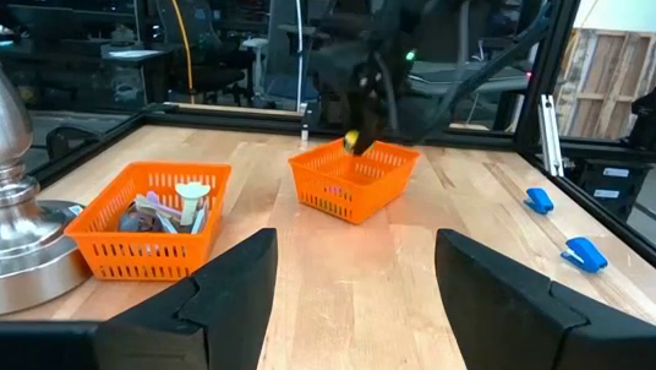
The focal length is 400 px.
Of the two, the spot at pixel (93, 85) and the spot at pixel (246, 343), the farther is the spot at pixel (93, 85).
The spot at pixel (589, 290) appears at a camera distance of 0.396 m.
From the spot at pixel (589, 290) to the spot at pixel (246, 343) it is 0.425 m.
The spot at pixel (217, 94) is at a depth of 2.790 m.
